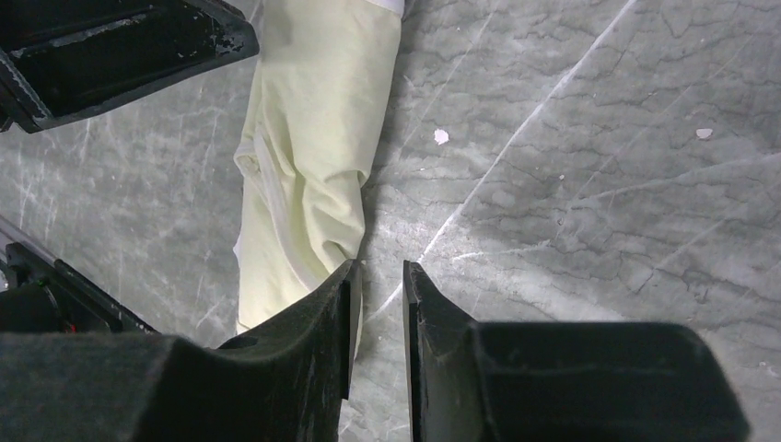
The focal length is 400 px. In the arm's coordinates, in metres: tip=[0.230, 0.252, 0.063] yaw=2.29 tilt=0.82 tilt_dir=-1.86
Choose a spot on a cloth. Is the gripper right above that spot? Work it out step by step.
Cloth: at (329, 39)
Going straight down, the gripper lands at: (440, 239)
Error right in the image ≈ -0.041 m
Error up in the image ≈ 0.090 m
Image right, in the arm's axes = (cos(yaw), sin(yaw)) = (cos(2.29), sin(2.29)) = (-0.659, 0.752)
Image up, in the arm's axes = (-sin(yaw), cos(yaw)) = (-0.752, -0.659)
Move = error right × image right + error up × image up = -0.041 × (-0.659, 0.752) + 0.090 × (-0.752, -0.659) = (-0.041, -0.090) m
Goal = tip + move = (0.230, 0.252) + (-0.041, -0.090) = (0.189, 0.162) m
Distance to move = √((-0.041)² + (-0.090)²) = 0.099 m
Lined up (within 0.02 m)? 0.099 ≥ 0.02, so no
